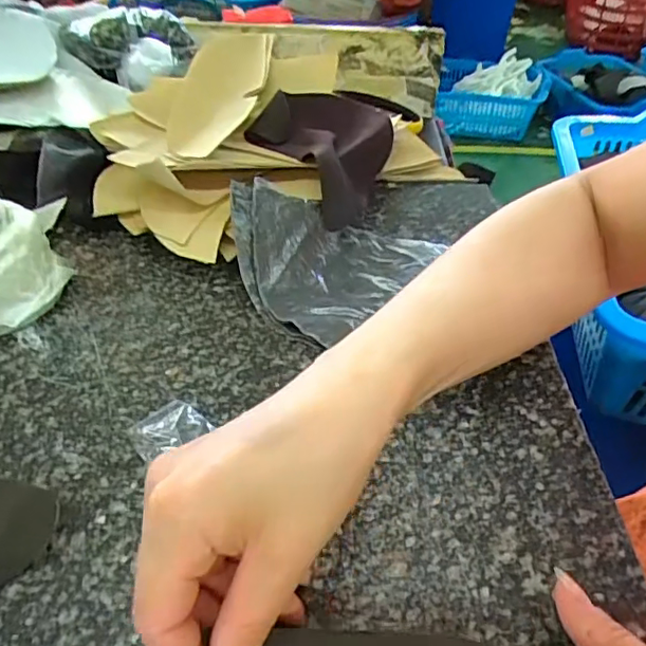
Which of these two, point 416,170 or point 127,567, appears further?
point 416,170

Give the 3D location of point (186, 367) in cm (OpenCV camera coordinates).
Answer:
(-7.9, 2.6, 34.5)

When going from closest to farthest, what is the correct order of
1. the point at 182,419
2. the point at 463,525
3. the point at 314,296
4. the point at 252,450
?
the point at 252,450, the point at 463,525, the point at 182,419, the point at 314,296

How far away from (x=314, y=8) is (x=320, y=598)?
7.780 ft

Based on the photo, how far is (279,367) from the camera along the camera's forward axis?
0.346 metres

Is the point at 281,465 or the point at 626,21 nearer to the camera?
the point at 281,465

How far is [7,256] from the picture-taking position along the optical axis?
13.63 inches

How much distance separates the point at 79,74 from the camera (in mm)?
547

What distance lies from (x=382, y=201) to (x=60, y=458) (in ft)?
1.006

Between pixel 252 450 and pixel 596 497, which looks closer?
pixel 252 450

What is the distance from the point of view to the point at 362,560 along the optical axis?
0.260 m

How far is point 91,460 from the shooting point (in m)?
0.297

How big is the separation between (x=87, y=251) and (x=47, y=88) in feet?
0.597

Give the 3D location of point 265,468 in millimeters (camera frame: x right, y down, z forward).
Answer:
(-20, 51, 202)

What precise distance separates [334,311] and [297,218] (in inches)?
2.78

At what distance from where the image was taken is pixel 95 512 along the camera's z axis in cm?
27.6

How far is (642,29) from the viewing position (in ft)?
7.303

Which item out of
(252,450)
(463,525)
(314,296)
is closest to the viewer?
(252,450)

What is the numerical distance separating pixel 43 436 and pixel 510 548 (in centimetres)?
24.0

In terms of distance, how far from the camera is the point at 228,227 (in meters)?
0.400

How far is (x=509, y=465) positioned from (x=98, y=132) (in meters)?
0.375

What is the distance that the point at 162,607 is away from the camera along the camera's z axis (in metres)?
0.191

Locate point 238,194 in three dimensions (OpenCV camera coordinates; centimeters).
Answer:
(-5.4, -8.2, 38.6)
